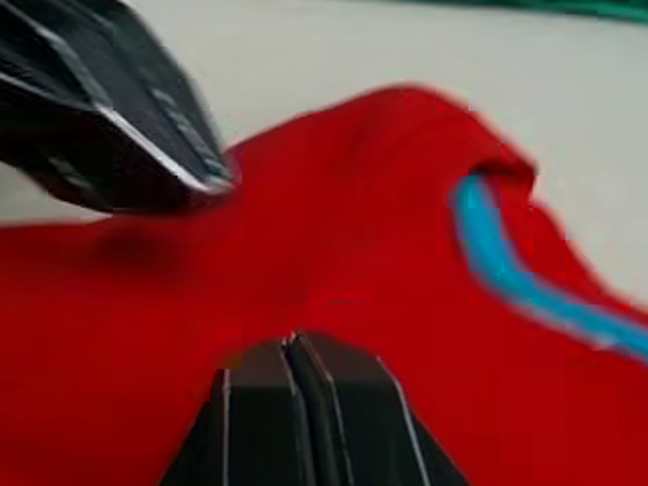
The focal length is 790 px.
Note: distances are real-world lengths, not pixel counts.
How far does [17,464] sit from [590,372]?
0.293 ft

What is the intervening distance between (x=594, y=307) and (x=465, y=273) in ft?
0.077

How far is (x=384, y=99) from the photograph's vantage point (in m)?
0.194

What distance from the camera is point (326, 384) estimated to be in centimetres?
7.3

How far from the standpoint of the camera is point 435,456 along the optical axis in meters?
0.068

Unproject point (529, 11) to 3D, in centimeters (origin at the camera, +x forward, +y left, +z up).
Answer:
(41.2, -9.9, 11.2)

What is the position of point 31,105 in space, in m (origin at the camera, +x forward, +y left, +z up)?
(0.108, 0.040, 0.019)

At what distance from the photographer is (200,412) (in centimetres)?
7.7

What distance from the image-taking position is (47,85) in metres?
0.107

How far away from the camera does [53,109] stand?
0.107 m

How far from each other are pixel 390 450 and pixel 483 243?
9.7 cm

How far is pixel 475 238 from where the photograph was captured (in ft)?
0.519

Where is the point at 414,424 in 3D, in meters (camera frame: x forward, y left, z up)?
(0.070, -0.008, -0.016)

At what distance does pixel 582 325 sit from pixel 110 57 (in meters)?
0.090

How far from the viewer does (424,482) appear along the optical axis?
65 millimetres

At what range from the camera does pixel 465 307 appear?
0.463 feet
